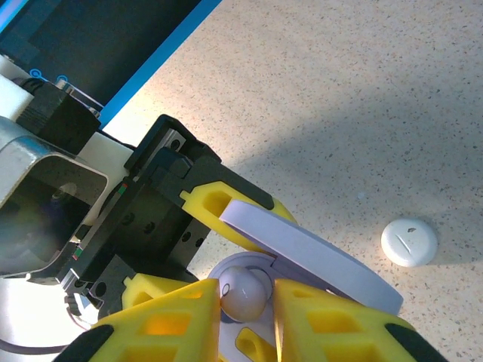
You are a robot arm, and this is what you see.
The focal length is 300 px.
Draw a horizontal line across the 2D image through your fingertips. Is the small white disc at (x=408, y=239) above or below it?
above

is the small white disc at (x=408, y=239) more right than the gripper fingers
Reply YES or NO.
YES

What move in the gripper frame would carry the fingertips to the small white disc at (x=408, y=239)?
right: 16.1 cm; down: 10.4 cm; forward: 16.7 cm

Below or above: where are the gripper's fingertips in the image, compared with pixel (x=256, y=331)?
above

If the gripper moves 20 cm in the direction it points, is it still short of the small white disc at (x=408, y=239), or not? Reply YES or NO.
NO

